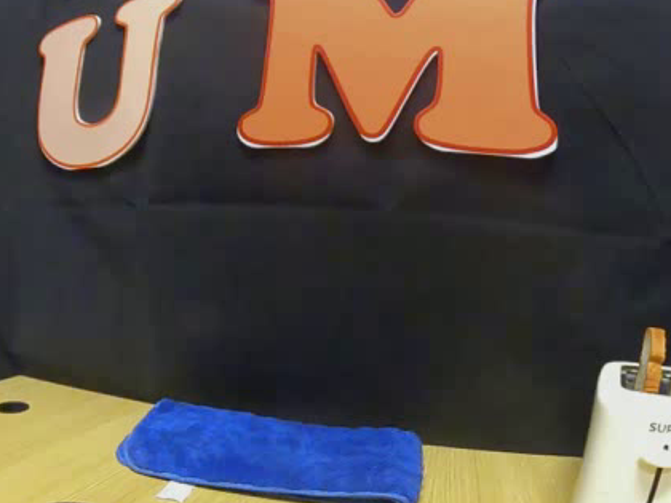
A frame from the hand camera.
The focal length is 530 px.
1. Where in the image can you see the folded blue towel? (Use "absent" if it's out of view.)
x=275, y=455
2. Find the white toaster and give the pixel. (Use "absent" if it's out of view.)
x=649, y=479
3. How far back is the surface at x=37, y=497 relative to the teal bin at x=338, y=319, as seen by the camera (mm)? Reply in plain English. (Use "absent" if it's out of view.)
absent
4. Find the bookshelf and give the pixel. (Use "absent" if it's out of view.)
absent
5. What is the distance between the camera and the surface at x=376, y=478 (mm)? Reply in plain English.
It's roughly 475 mm from the lens.
